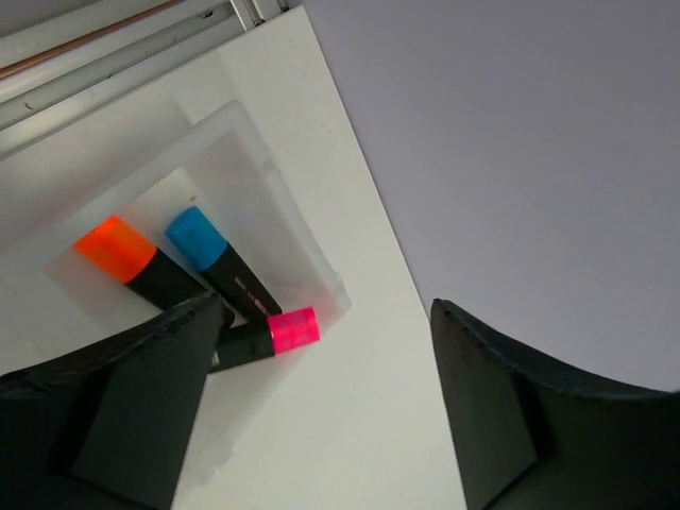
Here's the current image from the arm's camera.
Between the spot at pixel (437, 449) and the spot at pixel (356, 284), the more distant from the lens is the spot at pixel (437, 449).
The spot at pixel (29, 103) appears at a camera distance of 21 centimetres.
Looking through the camera, the spot at pixel (269, 296) is about 30 centimetres away.
The distance between the lens and the spot at pixel (228, 291) is 27 centimetres.
In this image, the depth of the spot at pixel (641, 252) is roughly 27 centimetres.
